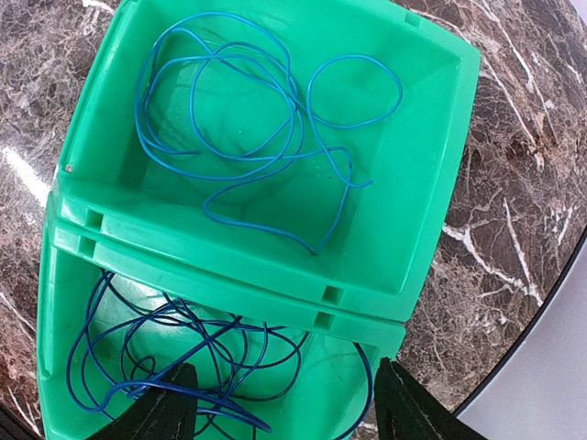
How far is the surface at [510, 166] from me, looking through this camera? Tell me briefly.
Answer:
I'd estimate 0.195 m.
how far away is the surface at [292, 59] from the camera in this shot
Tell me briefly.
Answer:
Its depth is about 0.155 m.
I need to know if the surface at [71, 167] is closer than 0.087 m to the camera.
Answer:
No
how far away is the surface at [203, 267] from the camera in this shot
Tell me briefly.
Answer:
The surface at [203, 267] sits about 0.103 m away.
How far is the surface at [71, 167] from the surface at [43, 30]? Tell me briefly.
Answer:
I get 0.137 m.
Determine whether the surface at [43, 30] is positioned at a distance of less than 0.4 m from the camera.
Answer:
Yes
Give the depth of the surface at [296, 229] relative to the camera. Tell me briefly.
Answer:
0.182 m, roughly.
